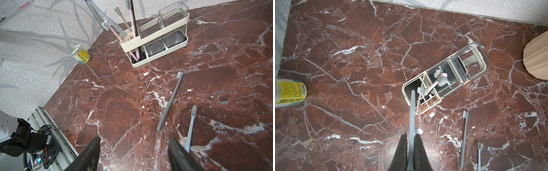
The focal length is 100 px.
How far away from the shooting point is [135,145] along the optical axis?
0.262 metres

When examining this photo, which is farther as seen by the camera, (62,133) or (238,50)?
(62,133)

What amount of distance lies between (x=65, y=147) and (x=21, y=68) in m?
0.488

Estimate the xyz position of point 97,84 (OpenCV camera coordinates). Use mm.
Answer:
(-176, -8, 466)

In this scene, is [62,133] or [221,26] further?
[62,133]

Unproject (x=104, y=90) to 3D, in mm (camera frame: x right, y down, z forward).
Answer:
(-125, 18, 422)

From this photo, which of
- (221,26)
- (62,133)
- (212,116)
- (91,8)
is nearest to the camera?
(212,116)

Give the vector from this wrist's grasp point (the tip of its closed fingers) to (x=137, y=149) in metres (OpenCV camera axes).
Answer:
(0.011, 0.106, 0.160)

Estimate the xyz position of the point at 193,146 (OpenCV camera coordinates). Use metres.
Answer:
(0.133, 0.126, 0.213)

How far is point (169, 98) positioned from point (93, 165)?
0.253 metres

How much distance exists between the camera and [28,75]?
21.46 inches

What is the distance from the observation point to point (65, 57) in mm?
667

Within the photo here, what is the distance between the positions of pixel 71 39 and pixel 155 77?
67.0 cm

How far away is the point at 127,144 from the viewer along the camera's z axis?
0.273m

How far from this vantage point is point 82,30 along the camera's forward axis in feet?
2.353

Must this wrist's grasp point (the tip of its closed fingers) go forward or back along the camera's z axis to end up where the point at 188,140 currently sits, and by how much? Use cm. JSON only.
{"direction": "forward", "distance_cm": 12.2}

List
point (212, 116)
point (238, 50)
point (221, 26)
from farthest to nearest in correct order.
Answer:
point (221, 26) → point (238, 50) → point (212, 116)

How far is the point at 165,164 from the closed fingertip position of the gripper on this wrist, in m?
0.183

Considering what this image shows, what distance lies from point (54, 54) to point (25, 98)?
0.953 ft

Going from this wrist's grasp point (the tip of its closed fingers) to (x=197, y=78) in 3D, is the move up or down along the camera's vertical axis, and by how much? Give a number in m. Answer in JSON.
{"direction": "up", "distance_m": 0.073}

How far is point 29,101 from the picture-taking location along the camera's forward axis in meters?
0.567

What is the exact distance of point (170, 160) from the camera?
89mm

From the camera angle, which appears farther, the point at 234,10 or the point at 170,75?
the point at 234,10

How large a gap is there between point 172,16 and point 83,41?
66.1cm

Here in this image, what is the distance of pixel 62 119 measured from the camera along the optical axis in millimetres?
445

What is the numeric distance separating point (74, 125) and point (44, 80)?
1.377 feet

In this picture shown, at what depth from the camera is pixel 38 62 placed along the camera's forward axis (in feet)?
1.860
